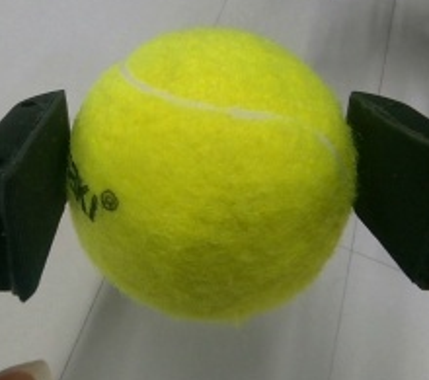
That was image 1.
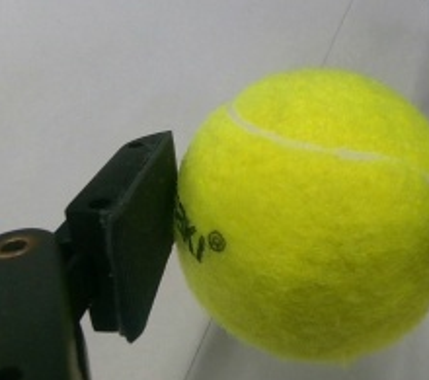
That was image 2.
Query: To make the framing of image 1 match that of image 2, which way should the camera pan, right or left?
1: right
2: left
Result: 2
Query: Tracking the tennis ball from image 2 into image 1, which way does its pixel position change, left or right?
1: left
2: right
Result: 1
